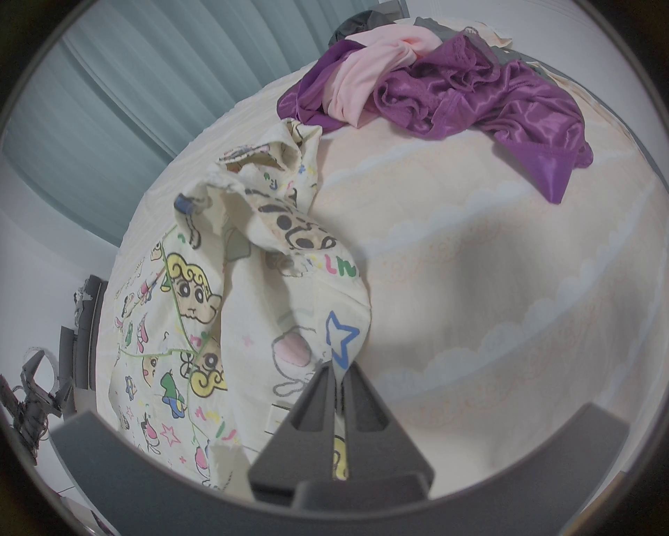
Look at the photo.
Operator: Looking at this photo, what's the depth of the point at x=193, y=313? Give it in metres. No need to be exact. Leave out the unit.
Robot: 0.10
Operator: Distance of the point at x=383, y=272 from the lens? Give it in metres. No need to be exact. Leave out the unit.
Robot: 0.10
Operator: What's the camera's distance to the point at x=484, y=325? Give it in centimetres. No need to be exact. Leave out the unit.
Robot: 7
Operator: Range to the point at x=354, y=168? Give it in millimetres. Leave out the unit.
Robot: 138
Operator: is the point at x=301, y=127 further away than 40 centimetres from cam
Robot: No
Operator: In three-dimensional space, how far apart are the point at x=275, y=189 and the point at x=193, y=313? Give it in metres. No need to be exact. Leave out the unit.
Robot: 0.12
